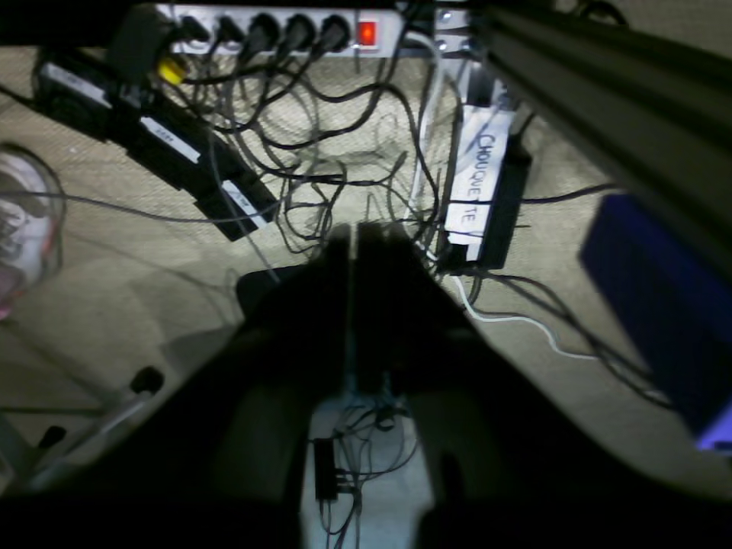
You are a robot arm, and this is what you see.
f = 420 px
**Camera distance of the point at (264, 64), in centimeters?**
about 50.8 centimeters

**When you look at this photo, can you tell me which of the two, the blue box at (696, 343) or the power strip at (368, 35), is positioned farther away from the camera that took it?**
the power strip

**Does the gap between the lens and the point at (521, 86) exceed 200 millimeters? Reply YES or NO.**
YES

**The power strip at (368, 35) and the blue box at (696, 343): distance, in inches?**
about 18.9 inches

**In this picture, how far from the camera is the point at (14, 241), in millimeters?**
about 751 millimeters

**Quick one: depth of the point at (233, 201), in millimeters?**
about 679 millimeters

